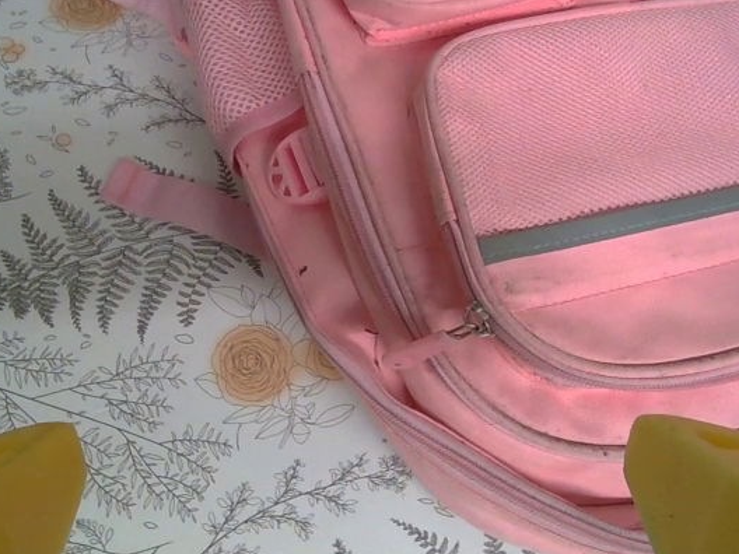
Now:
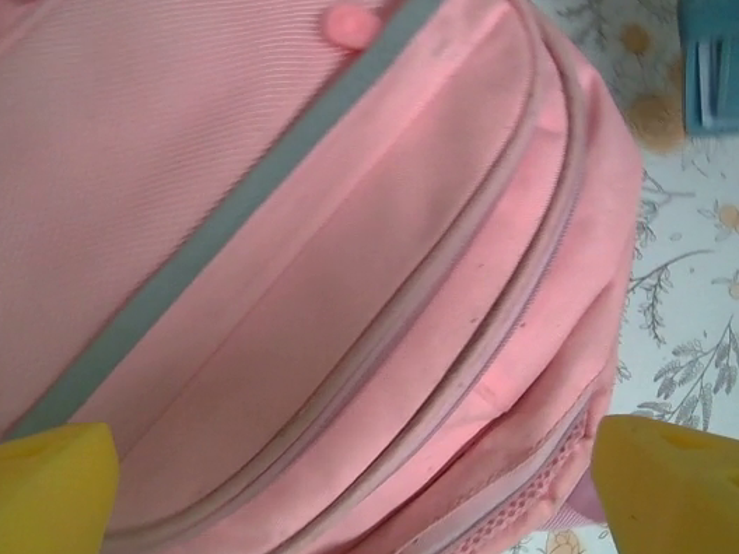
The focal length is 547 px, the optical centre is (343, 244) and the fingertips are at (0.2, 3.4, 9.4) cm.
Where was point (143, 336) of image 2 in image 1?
[621, 236]
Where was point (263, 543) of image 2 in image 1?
[597, 434]
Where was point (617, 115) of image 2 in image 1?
out of view
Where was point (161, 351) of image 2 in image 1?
[629, 253]
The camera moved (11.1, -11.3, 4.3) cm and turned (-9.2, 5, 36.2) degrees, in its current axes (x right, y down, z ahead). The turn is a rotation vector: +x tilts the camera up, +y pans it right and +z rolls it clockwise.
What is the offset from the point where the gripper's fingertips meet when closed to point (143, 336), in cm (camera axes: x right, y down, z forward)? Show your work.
Match in image 1: (621, 236)
Lens distortion: small
Without the rotation = (621, 236) rotated by (9.2, -5, -36.2) degrees = (491, 5)
Shift in x = 491 - 143 = 348 px
Pixels from centre = 491 - 343 = 148 px
Depth = (focal length * move right - pixels from centre * move ahead) / shift = (547 * 11.1 - 148 * 4.3) / 348 = (6071.7 - 636.4) / 348 = 5435.3 / 348 = 15.6 cm
Right of the camera = (x - centre x) * depth / focal length = (143 - 343) * 15.6 / 547 = -5.7 cm
Down from the camera = (y - centre y) * depth / focal length = (336 - 244) * 15.6 / 547 = 2.6 cm
Offset = (right, down, depth) - fingertips = (-5.7, 2.6, 15.6) - (0.2, 3.4, 9.4) = (-5.9, -0.8, 6.2) cm
Between the fingers? no
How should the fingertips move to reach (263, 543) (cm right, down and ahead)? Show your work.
Match in image 1: (597, 434)
Lens distortion: small
Without the rotation = (597, 434) rotated by (9.2, -5, -36.2) degrees = (573, 181)
Shift in y = 181 - 543 = -362 px
Pixels from centre = 181 - 244 = -63 px
Depth = (focal length * move down - pixels from centre * move ahead) / shift = (547 * (-11.3) - (-63) * 4.3) / (-362) = (-6181.1 - (-270.9)) / (-362) = -5910.2 / (-362) = 16.3 cm
Right of the camera = (x - centre x) * depth / focal length = (263 - 343) * 16.3 / 547 = -2.4 cm
Down from the camera = (y - centre y) * depth / focal length = (543 - 244) * 16.3 / 547 = 8.9 cm
Offset = (right, down, depth) - fingertips = (-2.4, 8.9, 16.3) - (0.2, 3.4, 9.4) = (-2.6, 5.5, 6.9) cm
Between the fingers? no
